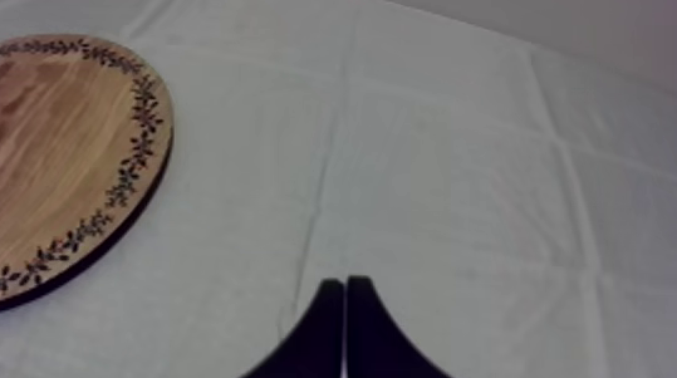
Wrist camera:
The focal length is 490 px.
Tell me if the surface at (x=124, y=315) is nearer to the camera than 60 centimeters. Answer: yes
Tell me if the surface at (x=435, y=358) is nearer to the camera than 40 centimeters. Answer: yes
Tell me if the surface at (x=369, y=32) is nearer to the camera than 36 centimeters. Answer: no
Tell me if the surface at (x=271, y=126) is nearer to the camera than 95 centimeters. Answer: yes
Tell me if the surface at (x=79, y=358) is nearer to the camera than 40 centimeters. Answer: yes
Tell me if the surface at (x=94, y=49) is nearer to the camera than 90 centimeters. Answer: yes
